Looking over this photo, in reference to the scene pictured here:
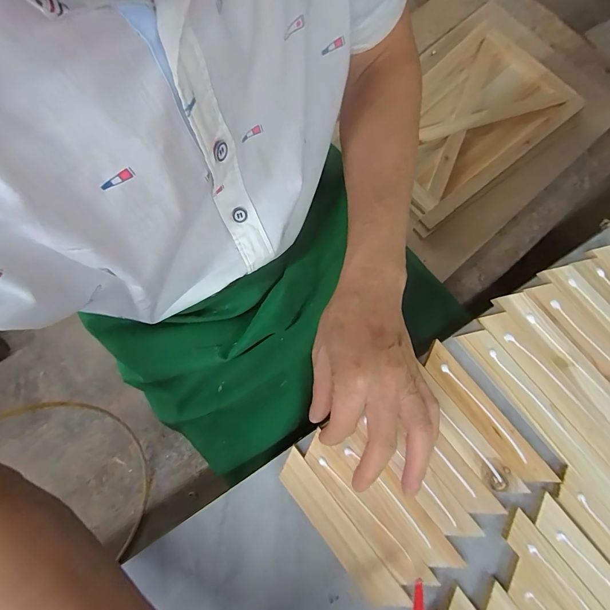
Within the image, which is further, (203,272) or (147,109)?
(203,272)

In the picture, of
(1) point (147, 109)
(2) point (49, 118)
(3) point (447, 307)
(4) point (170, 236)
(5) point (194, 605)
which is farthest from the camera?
(3) point (447, 307)

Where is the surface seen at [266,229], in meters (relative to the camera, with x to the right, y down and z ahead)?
(-0.032, -0.062, 0.282)

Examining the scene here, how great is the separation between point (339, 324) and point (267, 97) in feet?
0.518

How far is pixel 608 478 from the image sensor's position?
0.278 metres

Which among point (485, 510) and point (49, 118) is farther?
point (485, 510)

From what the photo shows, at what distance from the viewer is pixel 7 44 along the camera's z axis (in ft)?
0.373

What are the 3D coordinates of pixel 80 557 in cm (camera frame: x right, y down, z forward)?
(-14.2, 16.0, 21.8)

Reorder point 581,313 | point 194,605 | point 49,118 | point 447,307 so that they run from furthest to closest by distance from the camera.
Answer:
point 447,307, point 581,313, point 194,605, point 49,118

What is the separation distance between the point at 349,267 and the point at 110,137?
17.4 cm

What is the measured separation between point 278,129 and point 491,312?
24.0 centimetres

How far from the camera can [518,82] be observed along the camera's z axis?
0.634 m

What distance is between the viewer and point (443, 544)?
0.886ft

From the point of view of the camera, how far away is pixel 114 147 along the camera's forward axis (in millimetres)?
157

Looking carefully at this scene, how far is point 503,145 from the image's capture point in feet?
1.996

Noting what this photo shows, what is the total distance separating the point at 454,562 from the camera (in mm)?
267

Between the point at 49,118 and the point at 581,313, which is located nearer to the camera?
the point at 49,118

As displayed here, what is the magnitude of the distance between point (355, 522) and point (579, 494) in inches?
7.15

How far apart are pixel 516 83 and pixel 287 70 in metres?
0.641

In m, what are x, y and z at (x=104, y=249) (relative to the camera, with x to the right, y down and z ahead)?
(-0.108, -0.030, 0.185)

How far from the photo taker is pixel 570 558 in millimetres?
267

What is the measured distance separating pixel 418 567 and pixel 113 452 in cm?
89.9

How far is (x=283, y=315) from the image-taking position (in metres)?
0.381
